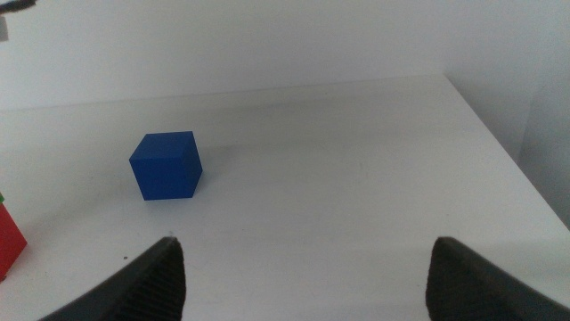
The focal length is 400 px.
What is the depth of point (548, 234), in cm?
32.5
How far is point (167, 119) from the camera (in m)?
0.583
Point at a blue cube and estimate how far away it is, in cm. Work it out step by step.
Position in the image: (165, 159)
Edge pixels: (131, 168), (201, 163)
Apparent size = sqrt((201 - 131)^2 + (168 - 163)^2) = 70 px
Real size ≈ 7.4 cm
Distance = focal length * real size / apparent size = 400 * 7.4 / 70 = 42.3 cm
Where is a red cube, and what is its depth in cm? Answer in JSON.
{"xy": [12, 241], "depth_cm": 35.9}
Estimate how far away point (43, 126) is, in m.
0.597
